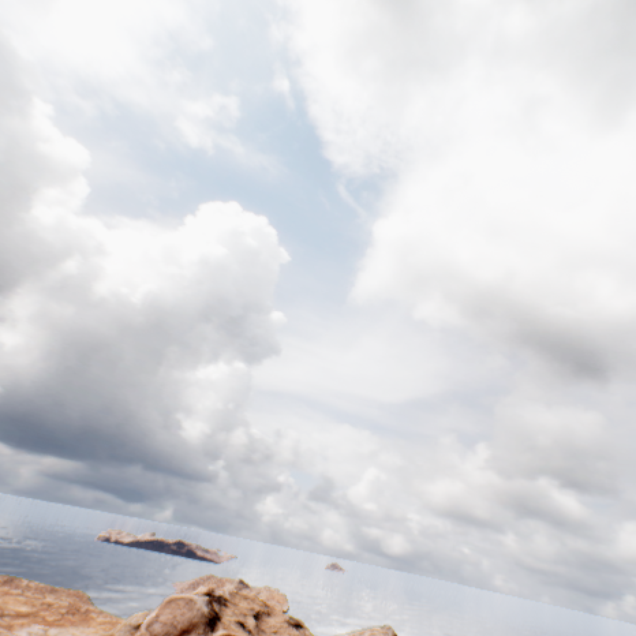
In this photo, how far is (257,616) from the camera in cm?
5511

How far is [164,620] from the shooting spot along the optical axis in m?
40.8

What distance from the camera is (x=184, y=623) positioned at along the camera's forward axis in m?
40.3

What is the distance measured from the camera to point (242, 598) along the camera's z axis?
5847 centimetres

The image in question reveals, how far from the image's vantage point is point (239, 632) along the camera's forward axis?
133ft

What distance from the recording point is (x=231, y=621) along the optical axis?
1728 inches

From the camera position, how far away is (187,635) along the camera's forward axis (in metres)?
39.4
